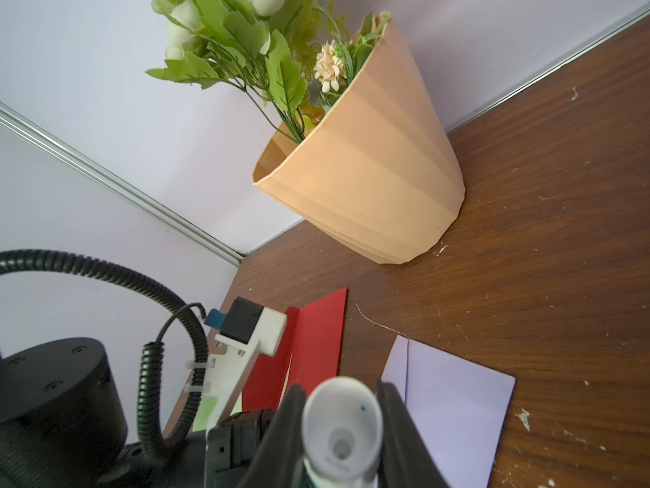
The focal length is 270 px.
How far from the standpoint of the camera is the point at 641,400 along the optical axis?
6.03 inches

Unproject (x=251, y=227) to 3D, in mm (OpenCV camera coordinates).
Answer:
(-203, -42, 755)

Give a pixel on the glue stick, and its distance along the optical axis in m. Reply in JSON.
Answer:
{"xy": [340, 427], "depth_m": 0.069}

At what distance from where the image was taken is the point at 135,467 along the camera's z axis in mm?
166

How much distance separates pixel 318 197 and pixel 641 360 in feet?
0.806

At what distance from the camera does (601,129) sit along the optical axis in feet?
0.785

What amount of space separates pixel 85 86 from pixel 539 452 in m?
0.824

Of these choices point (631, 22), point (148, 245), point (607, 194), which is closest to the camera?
point (607, 194)

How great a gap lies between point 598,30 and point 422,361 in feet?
1.277

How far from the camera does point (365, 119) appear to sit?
0.221 meters

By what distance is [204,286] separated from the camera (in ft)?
2.693

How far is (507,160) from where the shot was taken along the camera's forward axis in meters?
0.301

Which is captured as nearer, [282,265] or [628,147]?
[628,147]

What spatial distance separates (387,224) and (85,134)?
2.458ft

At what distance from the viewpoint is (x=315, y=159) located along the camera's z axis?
22.6cm

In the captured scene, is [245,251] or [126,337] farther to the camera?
[245,251]

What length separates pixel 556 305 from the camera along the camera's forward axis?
8.04 inches

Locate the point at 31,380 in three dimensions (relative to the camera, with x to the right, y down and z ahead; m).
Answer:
(-0.154, 0.066, 0.144)
